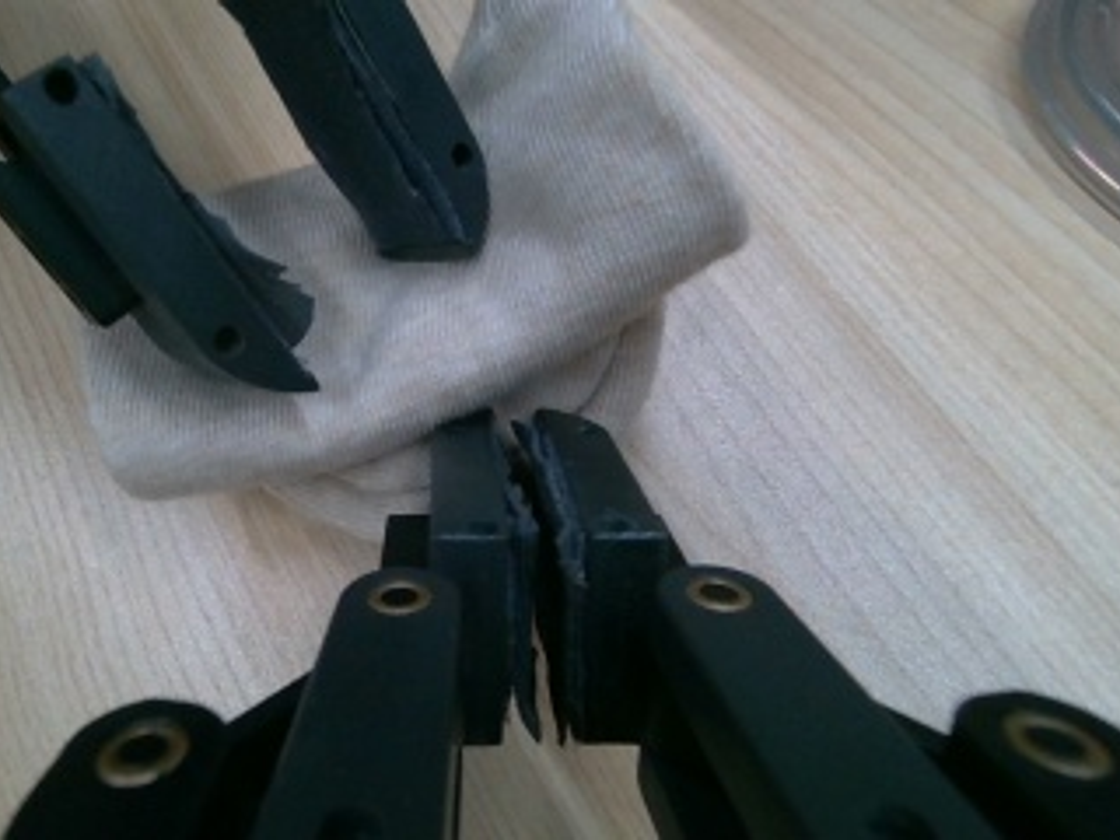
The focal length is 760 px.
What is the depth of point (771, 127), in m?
0.137
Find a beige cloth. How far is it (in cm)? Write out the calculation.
Pixel: (516, 330)
Edges: (170, 496), (687, 112)
Size in the image = √((687 - 170)² + (496 - 112)²) = 644 px
Physical size ≈ 7.8 cm
Depth = focal length × physical size / size in the image = 760 × 7.8 / 644 = 9.2 cm
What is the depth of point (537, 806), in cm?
9.9
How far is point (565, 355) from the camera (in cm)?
8.7
